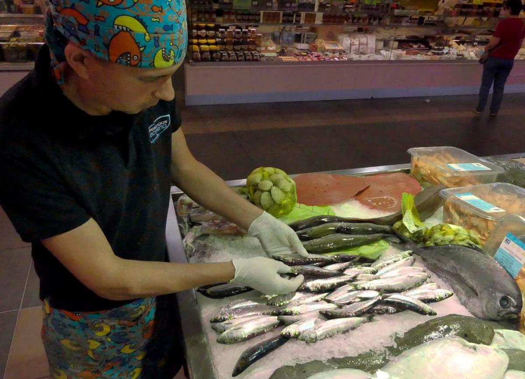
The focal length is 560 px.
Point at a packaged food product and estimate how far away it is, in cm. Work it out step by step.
Position in the image: (451, 167)
Edge pixels: (412, 163), (502, 172)
Apparent size = √((502 − 412)² + (172 − 163)²) = 90 px
Actual size ≈ 27.1 cm
Distance = focal length × actual size ÷ apparent size = 560 × 27.1 ÷ 90 = 168.6 cm
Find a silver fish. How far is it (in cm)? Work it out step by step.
Position in the image: (332, 328)
Edge pixels: (297, 338), (371, 317)
Apparent size = √((371 − 297)² + (338 − 317)²) = 77 px
Actual size ≈ 15.0 cm
Distance = focal length × actual size ÷ apparent size = 560 × 15.0 ÷ 77 = 109.1 cm
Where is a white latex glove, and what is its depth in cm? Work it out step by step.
Position in the image: (264, 275)
Edge pixels: (233, 264), (300, 284)
Apparent size = √((300 − 233)² + (284 − 264)²) = 70 px
Actual size ≈ 14.4 cm
Distance = focal length × actual size ÷ apparent size = 560 × 14.4 ÷ 70 = 115.2 cm
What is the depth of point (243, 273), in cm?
113.5
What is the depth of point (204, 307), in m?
1.164
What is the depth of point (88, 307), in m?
1.124
